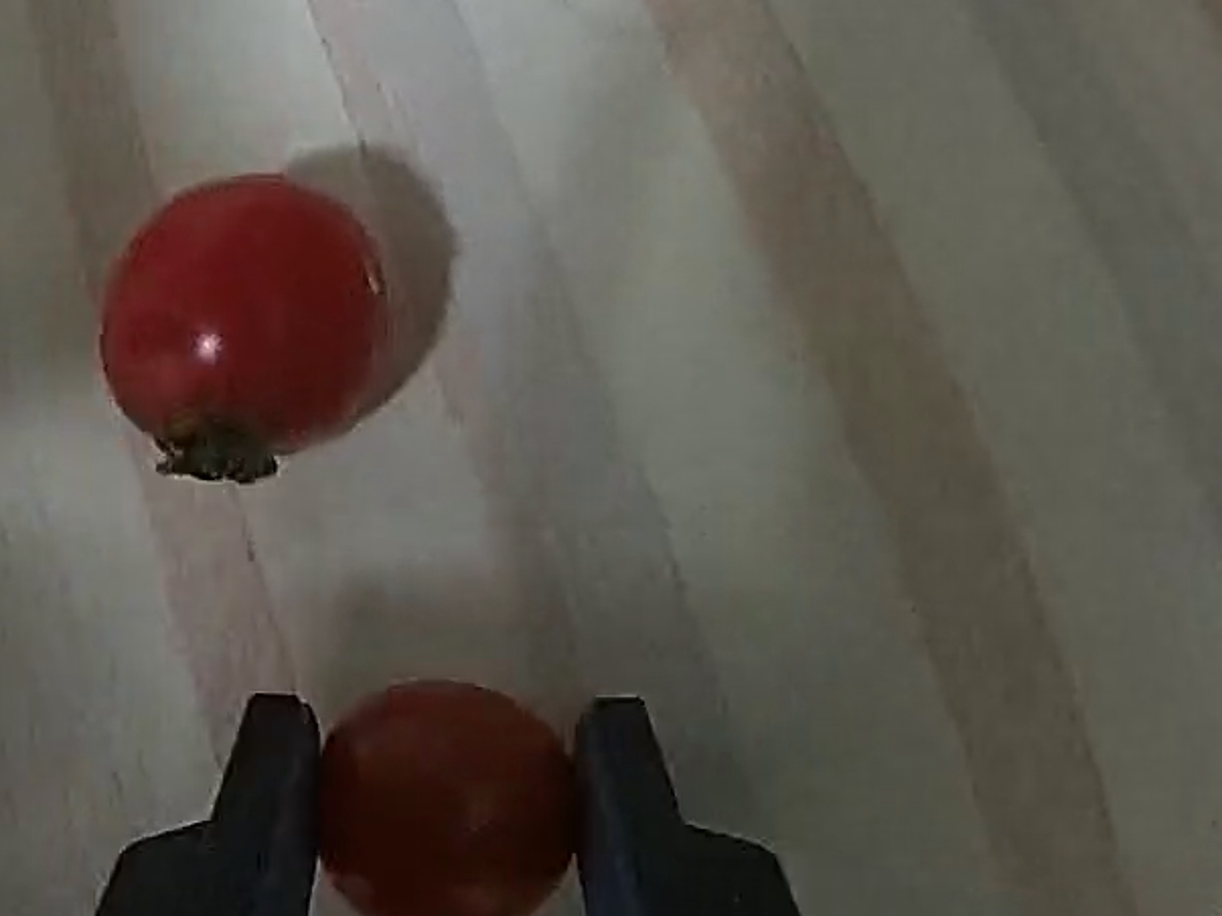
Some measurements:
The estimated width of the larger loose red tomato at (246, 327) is 3 cm.
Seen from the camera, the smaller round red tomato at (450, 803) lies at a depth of 11 cm.
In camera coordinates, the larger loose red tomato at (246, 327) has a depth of 12 cm.
